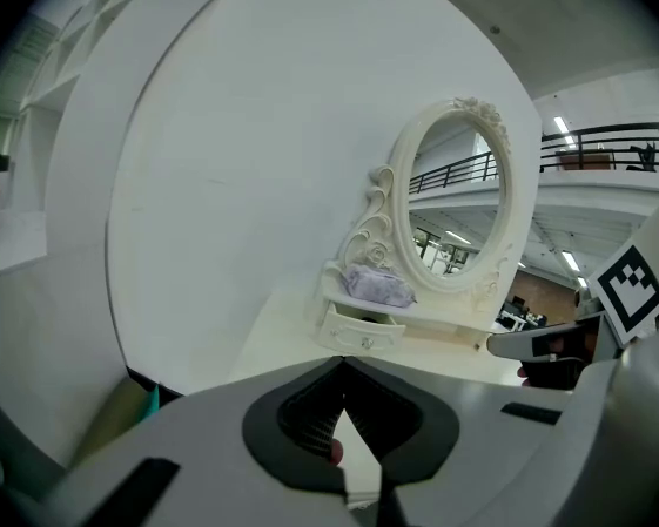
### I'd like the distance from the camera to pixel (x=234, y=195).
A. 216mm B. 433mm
B

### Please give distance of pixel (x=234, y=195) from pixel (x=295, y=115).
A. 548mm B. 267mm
B

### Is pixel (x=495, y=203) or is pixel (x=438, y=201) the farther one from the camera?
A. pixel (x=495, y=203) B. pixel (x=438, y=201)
B

